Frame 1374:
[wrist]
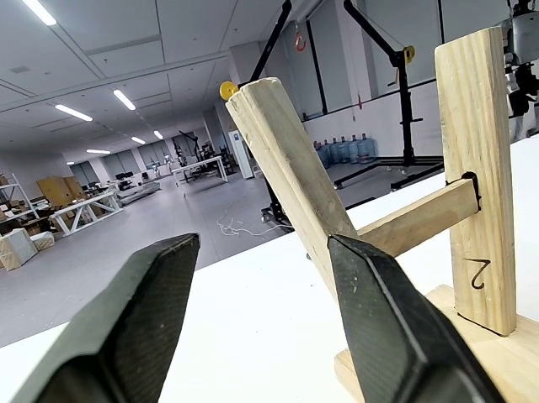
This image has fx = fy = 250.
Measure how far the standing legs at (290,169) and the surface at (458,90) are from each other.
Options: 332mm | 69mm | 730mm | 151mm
151mm
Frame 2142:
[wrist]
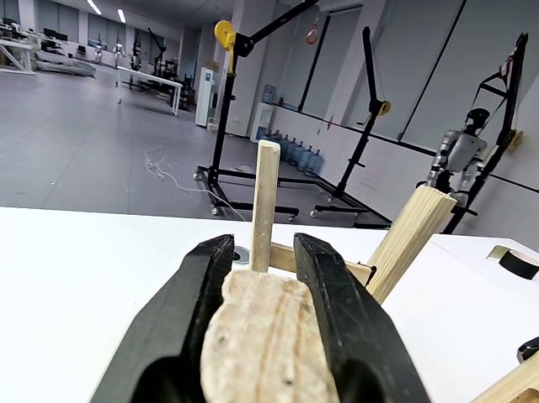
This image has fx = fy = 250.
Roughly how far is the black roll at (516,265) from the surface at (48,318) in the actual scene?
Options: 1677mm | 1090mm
1090mm
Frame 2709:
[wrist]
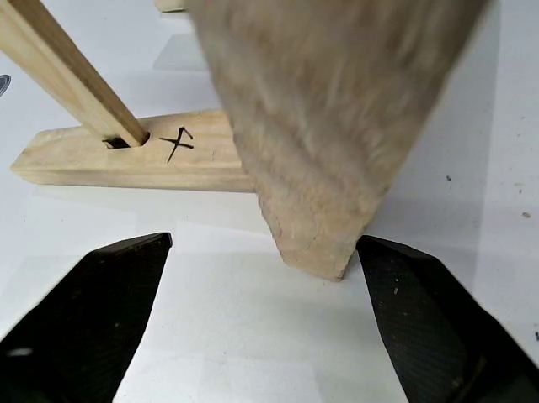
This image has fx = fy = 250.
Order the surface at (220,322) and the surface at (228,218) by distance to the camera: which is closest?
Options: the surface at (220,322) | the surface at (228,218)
the surface at (220,322)
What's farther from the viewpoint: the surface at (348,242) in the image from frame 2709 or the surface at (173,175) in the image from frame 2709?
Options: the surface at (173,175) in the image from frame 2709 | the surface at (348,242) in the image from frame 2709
the surface at (173,175) in the image from frame 2709
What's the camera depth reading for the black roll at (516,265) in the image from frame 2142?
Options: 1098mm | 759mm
759mm
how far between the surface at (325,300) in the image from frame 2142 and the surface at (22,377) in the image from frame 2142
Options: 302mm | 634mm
302mm
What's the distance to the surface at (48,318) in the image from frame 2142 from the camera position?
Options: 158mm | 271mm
271mm
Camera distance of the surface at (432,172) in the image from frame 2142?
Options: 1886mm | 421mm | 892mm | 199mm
1886mm
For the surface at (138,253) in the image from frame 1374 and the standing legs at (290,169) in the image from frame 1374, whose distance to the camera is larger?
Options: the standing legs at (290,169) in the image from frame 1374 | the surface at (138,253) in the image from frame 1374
the standing legs at (290,169) in the image from frame 1374
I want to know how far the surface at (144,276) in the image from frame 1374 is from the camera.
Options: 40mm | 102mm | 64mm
64mm
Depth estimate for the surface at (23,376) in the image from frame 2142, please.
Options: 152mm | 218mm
218mm
